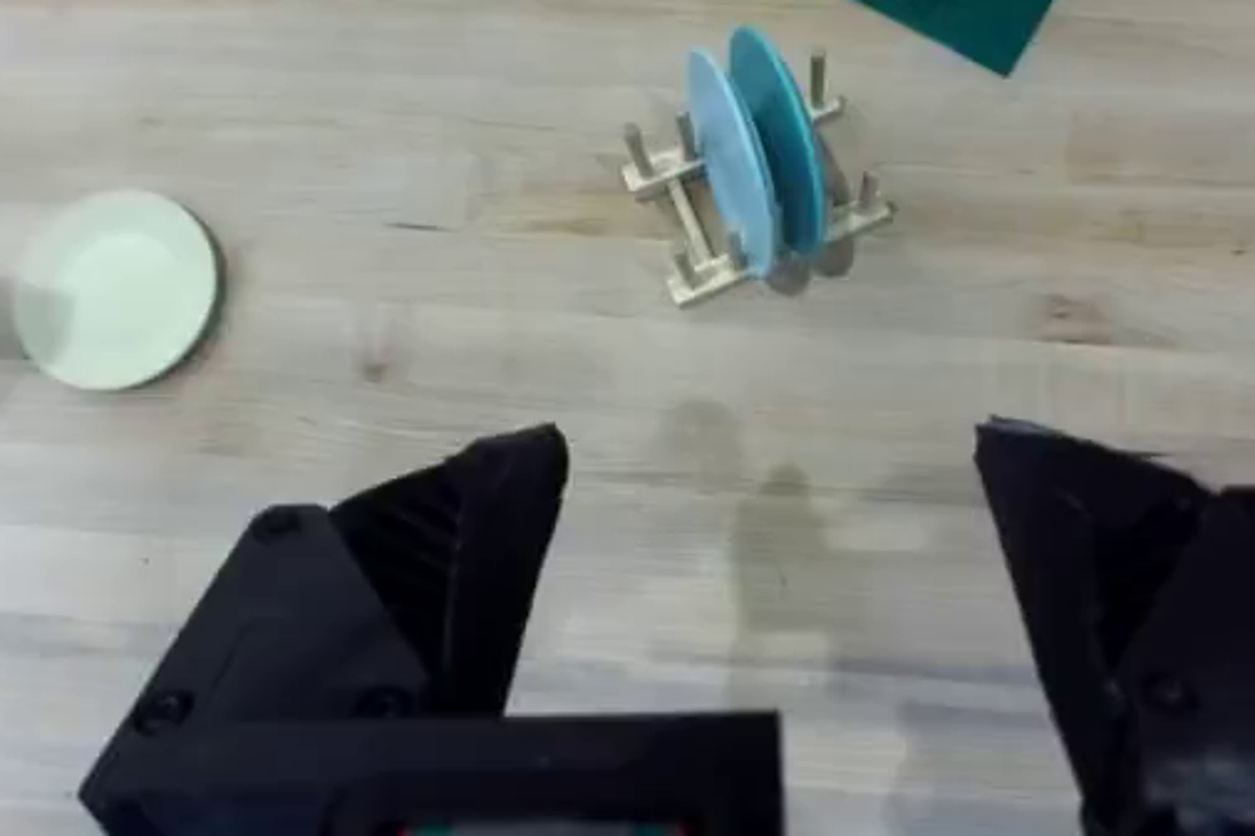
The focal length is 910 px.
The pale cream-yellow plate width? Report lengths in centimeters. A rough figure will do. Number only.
13
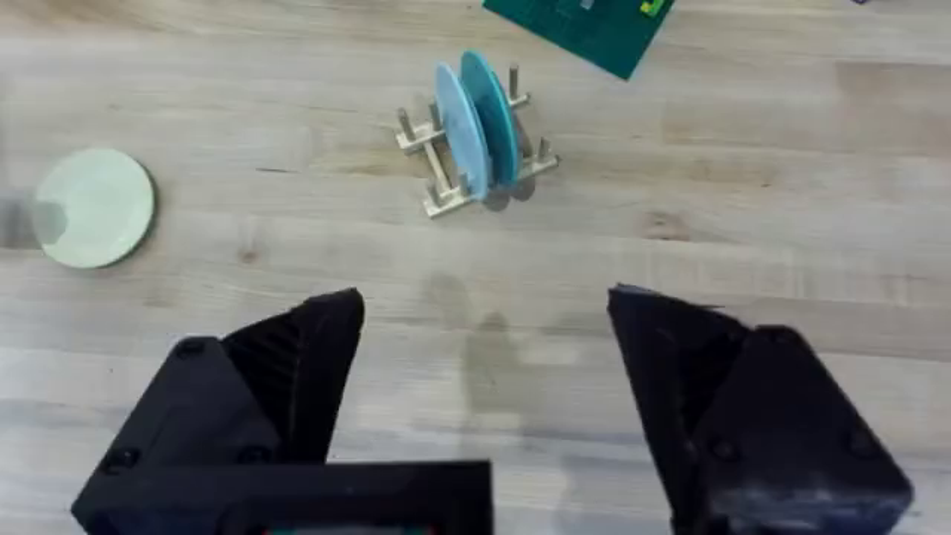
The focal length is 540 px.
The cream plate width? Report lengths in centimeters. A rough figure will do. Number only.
13
